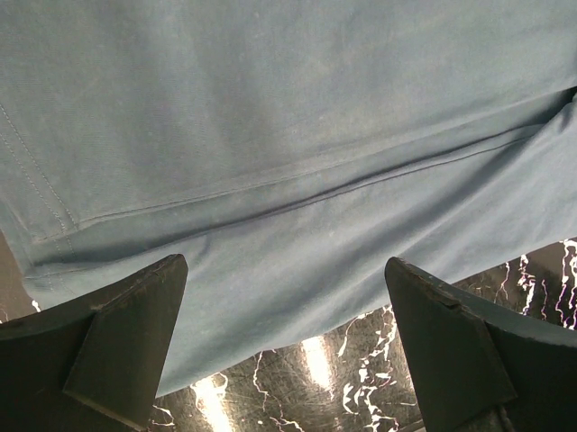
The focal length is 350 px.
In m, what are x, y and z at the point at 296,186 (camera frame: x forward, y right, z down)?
(0.226, 0.004, -0.021)

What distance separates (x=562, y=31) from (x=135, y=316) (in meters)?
0.312

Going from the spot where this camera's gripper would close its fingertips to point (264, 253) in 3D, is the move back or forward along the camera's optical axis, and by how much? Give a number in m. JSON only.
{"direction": "forward", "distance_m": 0.085}

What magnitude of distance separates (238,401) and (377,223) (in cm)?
17.4

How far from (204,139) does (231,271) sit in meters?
0.087

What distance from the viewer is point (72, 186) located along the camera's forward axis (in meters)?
0.190

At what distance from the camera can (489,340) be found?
0.240ft

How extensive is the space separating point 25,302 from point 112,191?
3.38 inches

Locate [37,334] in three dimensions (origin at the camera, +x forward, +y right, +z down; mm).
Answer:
(64, -47, 21)

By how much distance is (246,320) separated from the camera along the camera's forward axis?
247mm

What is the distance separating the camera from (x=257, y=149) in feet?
0.691

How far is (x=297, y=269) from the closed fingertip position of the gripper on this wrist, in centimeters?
9.7

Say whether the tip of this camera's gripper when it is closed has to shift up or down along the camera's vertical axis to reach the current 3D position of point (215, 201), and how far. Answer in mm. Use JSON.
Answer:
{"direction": "up", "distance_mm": 30}

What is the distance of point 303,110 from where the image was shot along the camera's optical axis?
21.0 centimetres

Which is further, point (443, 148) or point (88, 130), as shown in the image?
point (443, 148)

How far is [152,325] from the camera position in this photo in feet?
0.377

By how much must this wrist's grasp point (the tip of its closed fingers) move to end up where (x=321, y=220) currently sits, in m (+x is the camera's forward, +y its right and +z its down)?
(0.088, 0.023, -0.019)

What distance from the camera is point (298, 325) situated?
0.258 metres

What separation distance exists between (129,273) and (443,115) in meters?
0.227

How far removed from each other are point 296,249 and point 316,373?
0.114m

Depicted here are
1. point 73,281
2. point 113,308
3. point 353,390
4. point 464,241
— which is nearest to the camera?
point 113,308

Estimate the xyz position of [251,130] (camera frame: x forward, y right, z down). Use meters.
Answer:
(0.206, -0.023, -0.052)

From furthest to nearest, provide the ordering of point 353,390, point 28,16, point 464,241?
point 353,390, point 464,241, point 28,16

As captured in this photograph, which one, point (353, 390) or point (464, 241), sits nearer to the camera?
point (464, 241)

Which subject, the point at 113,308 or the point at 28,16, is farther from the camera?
the point at 28,16

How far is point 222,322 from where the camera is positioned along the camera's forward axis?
243 mm

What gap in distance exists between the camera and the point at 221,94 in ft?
0.641
